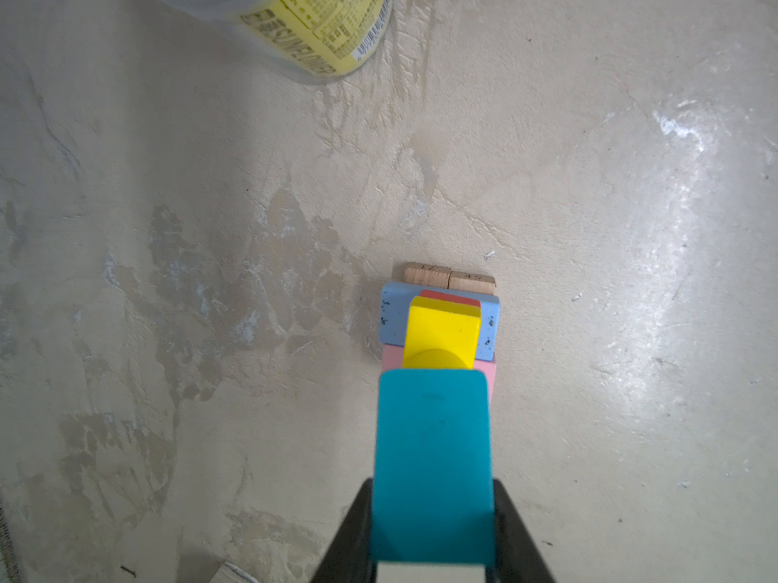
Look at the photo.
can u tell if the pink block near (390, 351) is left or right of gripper left
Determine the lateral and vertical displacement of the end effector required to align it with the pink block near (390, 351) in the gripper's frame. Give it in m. left: 0.021 m, down: 0.021 m
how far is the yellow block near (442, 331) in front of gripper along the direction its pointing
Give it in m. ~0.051 m
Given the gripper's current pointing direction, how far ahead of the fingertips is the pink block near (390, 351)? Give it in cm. ~7.9 cm
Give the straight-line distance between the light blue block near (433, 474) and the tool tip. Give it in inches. ~0.6 in
